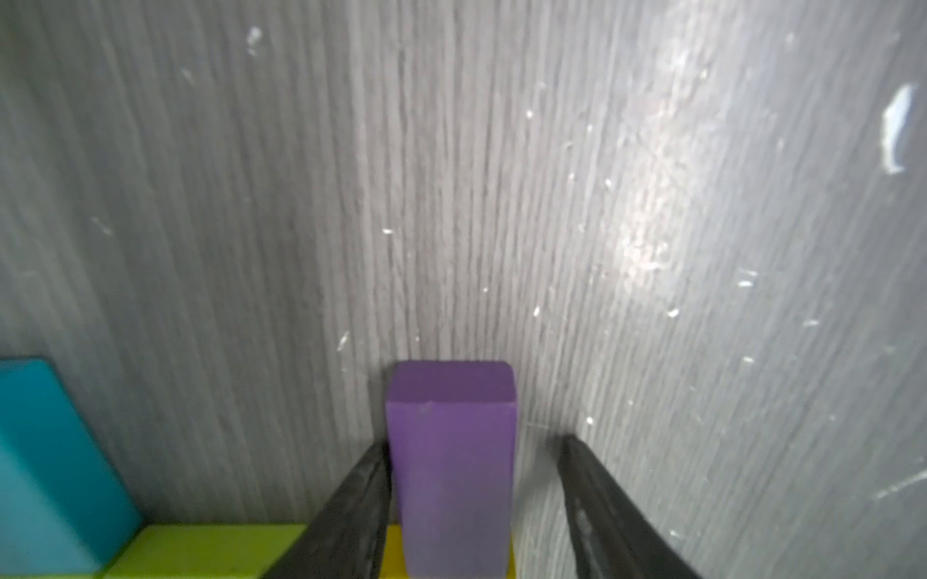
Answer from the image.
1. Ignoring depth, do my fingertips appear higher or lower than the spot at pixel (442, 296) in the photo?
lower
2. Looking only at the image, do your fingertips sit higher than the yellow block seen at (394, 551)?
yes
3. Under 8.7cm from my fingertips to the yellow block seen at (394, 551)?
yes
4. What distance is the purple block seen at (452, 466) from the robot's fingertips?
20mm
